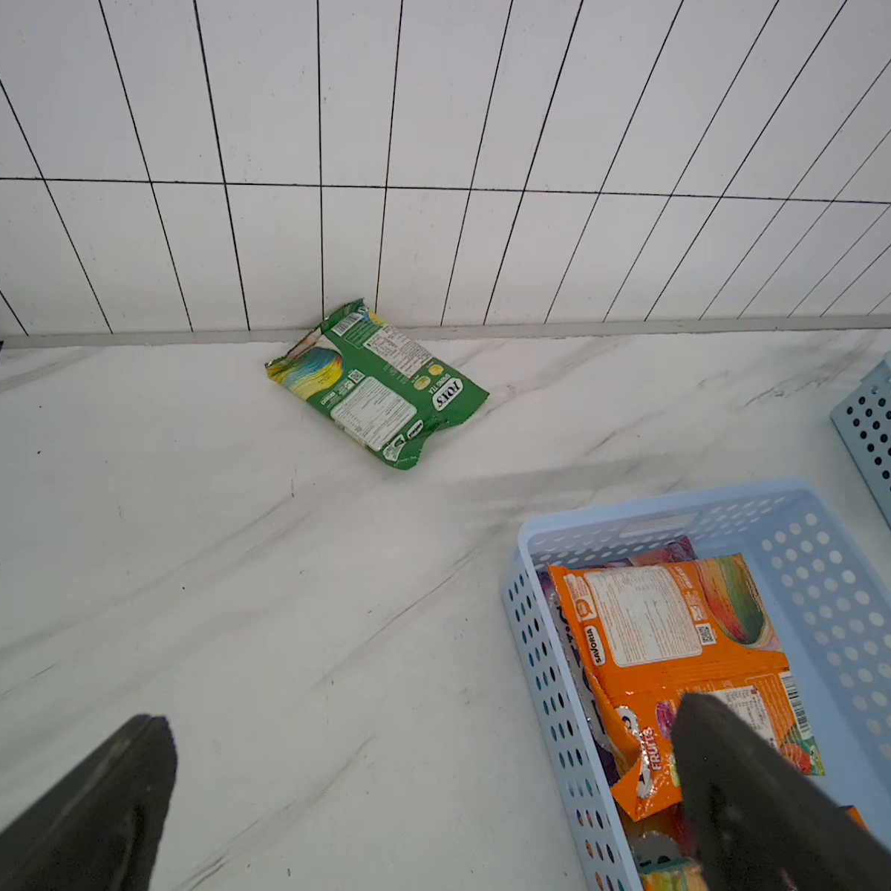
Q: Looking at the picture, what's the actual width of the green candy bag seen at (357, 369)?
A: 158 mm.
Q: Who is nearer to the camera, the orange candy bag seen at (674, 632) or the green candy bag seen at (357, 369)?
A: The orange candy bag.
